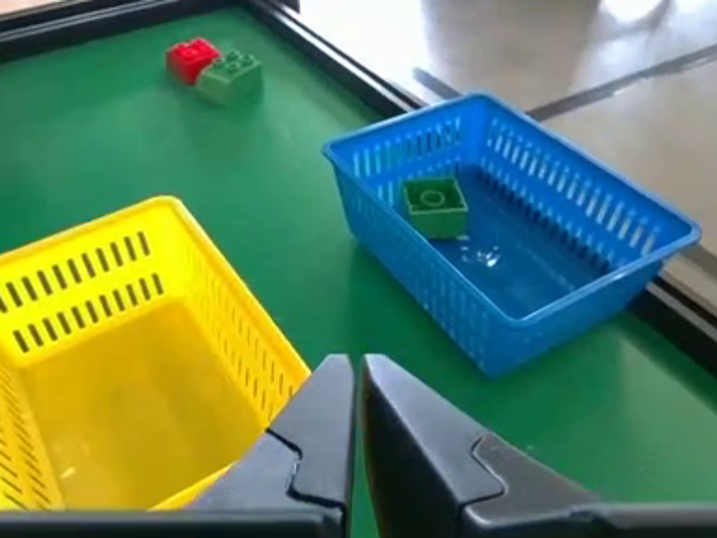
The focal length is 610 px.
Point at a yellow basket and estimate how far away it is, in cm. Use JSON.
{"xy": [125, 369], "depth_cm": 28.7}
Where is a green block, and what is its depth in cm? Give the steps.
Location: (436, 207)
Edge pixels: (406, 210), (465, 206)
Apparent size = √((465 − 406)² + (210 − 206)²) = 59 px
Real size ≈ 3.3 cm
Depth = focal length × real size / apparent size = 610 × 3.3 / 59 = 34.1 cm
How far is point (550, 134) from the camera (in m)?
0.318
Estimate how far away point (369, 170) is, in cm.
33.8
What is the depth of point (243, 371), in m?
0.268
